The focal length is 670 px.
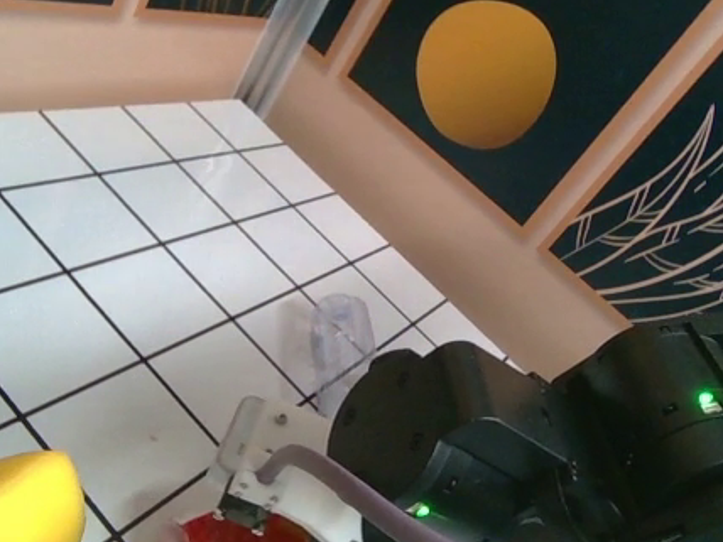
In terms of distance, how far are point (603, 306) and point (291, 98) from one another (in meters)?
0.505

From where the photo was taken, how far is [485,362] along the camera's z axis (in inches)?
9.40

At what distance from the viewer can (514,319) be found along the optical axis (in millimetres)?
854

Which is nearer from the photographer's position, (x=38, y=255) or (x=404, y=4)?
(x=38, y=255)

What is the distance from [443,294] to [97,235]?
45.8 cm

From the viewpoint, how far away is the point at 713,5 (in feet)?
2.123

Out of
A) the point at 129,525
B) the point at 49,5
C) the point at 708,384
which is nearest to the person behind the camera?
the point at 708,384

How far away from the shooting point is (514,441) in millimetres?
224

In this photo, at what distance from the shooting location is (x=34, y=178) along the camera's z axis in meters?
0.605

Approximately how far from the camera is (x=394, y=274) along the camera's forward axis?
80.0 cm

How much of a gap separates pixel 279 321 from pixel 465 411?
43.4 cm

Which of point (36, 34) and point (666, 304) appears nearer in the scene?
point (36, 34)

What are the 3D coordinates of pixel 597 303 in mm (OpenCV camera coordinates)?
(285, 39, 794)

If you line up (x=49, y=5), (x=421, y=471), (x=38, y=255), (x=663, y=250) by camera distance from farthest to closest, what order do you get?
(x=663, y=250) → (x=49, y=5) → (x=38, y=255) → (x=421, y=471)

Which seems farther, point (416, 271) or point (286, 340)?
point (416, 271)

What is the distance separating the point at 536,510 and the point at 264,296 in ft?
1.458

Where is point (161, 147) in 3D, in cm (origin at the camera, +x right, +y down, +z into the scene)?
(-21.9, -13.6, 74.0)

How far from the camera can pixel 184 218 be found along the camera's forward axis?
673 mm

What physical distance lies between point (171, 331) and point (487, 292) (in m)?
0.440

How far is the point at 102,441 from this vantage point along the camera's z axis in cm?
46.2

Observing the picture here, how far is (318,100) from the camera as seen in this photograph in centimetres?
91.5

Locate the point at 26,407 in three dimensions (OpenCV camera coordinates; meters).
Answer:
(-0.219, 0.089, 0.452)

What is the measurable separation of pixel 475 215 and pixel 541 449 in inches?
25.04
